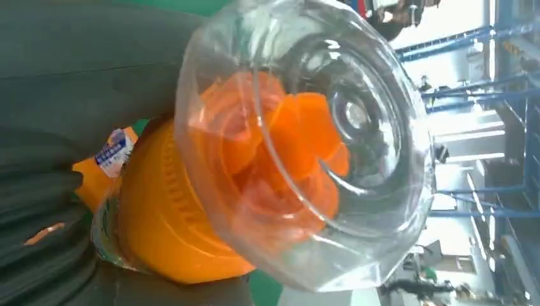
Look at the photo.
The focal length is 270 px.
| camera depth of pixel (125, 150) (cm) | 31 |
